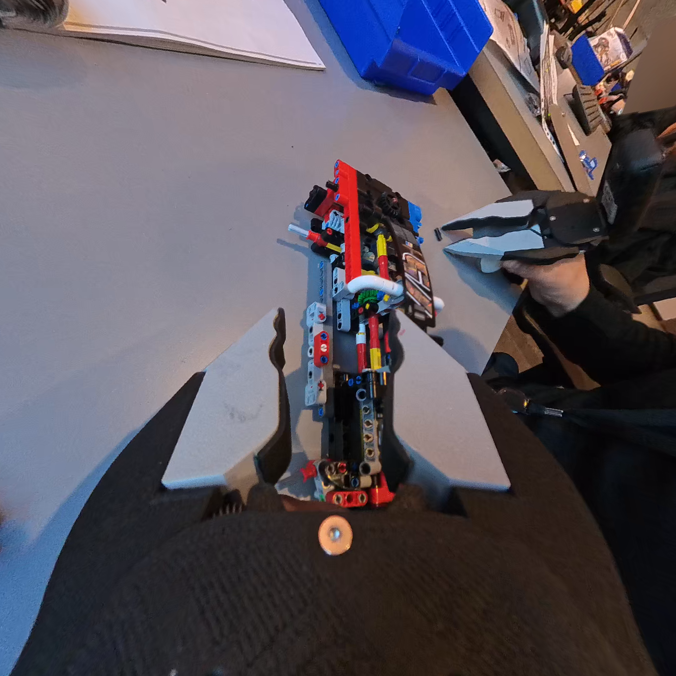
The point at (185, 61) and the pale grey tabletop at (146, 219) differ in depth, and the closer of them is the pale grey tabletop at (146, 219).
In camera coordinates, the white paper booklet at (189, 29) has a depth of 22.6 cm.
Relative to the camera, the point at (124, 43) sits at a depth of 19.8 cm.
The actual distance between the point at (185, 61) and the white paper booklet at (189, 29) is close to 3.3 cm.
